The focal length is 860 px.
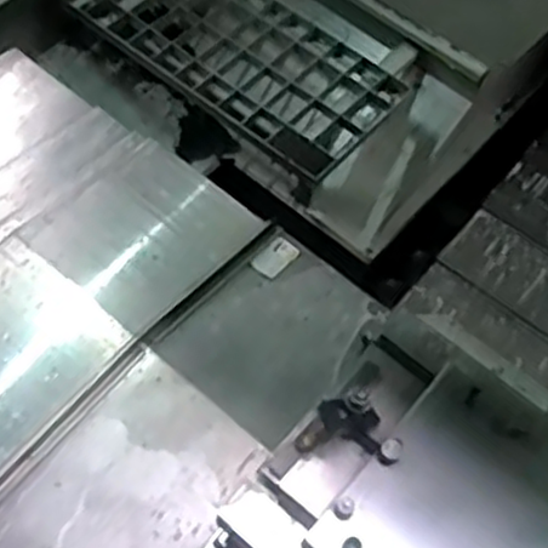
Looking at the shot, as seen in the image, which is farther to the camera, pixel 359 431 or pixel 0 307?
pixel 0 307

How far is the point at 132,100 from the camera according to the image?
2014 millimetres

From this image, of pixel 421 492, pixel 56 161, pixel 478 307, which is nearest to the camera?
pixel 421 492

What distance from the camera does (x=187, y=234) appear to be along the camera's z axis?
4.935ft

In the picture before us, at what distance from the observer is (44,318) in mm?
1390

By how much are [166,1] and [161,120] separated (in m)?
0.268

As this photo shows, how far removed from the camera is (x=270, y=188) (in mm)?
1998

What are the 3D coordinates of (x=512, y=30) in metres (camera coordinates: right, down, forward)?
(0.470, -0.480, 1.719)

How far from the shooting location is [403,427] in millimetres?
1020

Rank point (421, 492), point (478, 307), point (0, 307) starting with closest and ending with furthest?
point (421, 492), point (0, 307), point (478, 307)

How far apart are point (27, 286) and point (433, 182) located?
1005mm

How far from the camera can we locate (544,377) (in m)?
1.674

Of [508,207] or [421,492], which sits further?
[508,207]

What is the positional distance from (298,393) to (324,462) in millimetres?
352

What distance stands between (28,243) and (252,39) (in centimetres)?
72.4

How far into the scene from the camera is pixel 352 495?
96.9 centimetres

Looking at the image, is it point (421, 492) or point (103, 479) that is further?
point (103, 479)

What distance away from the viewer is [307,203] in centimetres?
195.0

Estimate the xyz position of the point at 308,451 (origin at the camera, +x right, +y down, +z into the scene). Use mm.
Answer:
(40, 208, 1013)

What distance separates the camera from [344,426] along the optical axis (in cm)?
101.0

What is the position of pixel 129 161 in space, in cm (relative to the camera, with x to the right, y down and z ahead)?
(-26.2, -20.3, 155.9)

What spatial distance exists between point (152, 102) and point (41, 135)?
1.549 ft

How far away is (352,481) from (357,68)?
3.575ft
